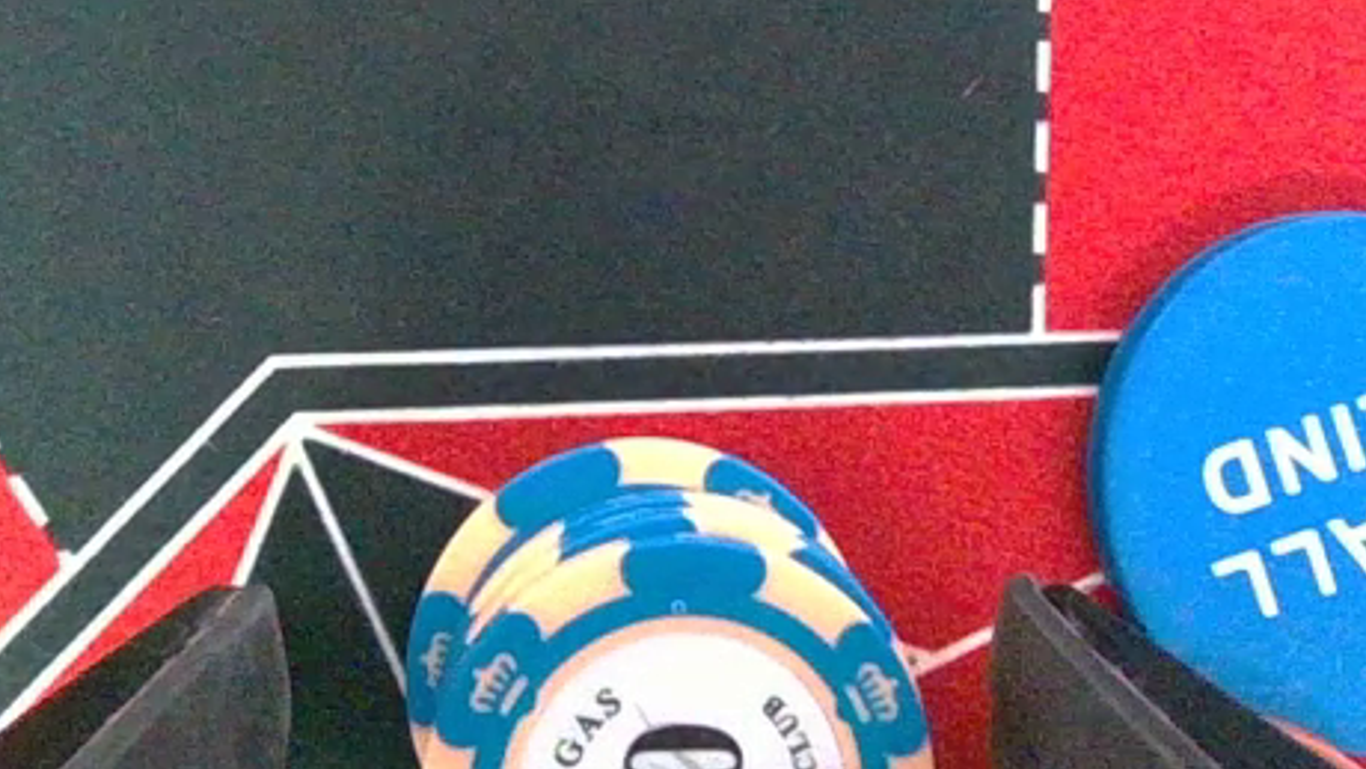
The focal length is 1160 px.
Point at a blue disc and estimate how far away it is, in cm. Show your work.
Position in the image: (1331, 420)
Opposite edges: (1331, 215), (1331, 743)
Span in pixels = 743 − 215 = 528 px
Actual span ≈ 4.7 cm
Distance from the camera = focal length × actual span / span in pixels = 1160 × 4.7 / 528 = 10.3 cm
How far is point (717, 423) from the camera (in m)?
0.103
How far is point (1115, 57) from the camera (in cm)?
10.8
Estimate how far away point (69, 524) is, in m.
0.099
